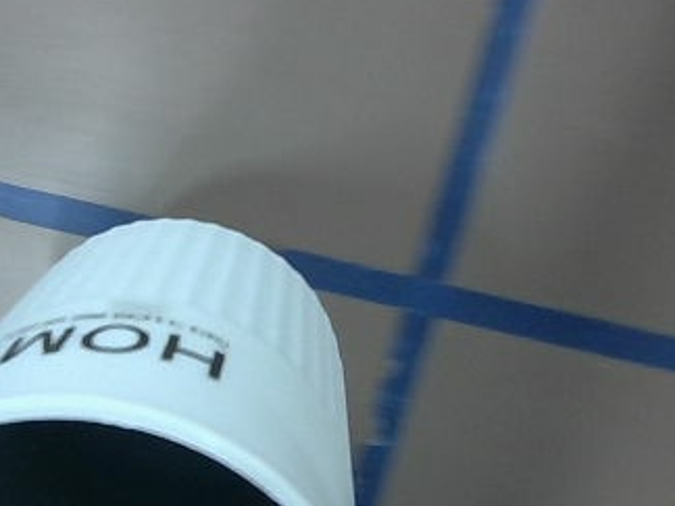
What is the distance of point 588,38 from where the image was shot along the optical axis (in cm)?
26.5

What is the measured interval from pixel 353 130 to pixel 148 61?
0.197 feet

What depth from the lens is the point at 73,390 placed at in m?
0.122

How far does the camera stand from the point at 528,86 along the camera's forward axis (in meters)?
0.268

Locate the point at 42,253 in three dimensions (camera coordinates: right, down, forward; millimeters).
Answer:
(-86, 0, 276)

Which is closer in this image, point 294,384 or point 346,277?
point 294,384

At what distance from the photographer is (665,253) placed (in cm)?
27.9

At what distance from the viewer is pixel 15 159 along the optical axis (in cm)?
27.0

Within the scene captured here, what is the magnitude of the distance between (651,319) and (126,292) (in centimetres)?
18.0

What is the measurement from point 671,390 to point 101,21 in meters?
0.194

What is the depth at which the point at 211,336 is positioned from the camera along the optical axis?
0.478 ft

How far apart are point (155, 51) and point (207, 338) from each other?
0.142 m

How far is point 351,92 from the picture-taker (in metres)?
0.268

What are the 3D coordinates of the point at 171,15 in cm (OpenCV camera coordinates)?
(-4.6, -6.5, 26.2)

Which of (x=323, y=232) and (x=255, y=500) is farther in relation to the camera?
(x=323, y=232)

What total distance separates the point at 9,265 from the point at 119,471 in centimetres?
8.8

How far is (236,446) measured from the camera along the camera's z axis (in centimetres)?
12.4

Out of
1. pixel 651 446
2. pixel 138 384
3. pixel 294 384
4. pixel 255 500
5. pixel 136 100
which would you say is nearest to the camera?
pixel 138 384

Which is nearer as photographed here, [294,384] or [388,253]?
[294,384]

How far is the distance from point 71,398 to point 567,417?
19.9 cm

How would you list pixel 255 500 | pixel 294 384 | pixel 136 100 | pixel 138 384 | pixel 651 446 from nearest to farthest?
1. pixel 138 384
2. pixel 294 384
3. pixel 255 500
4. pixel 136 100
5. pixel 651 446

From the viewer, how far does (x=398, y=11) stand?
26.3 centimetres

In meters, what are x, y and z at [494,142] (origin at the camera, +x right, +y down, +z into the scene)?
(0.043, -0.031, 0.271)
